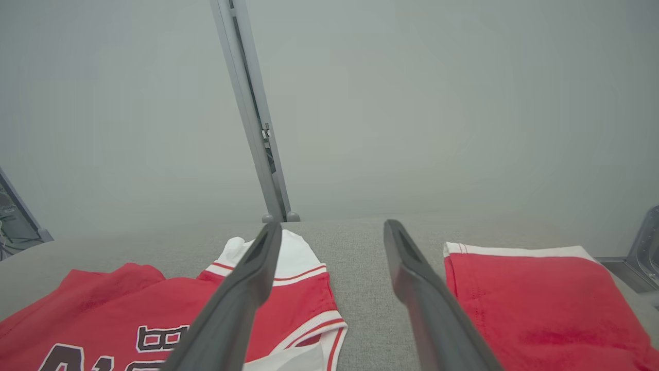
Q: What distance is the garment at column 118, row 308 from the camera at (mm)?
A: 276 millimeters.
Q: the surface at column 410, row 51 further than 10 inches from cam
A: Yes.
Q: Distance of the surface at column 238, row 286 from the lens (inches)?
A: 3.1 inches.
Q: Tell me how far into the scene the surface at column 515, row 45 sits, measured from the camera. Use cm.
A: 54.8 centimeters.
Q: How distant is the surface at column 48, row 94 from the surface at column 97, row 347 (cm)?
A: 94.7 centimeters.
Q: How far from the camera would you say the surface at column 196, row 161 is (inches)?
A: 29.9 inches.
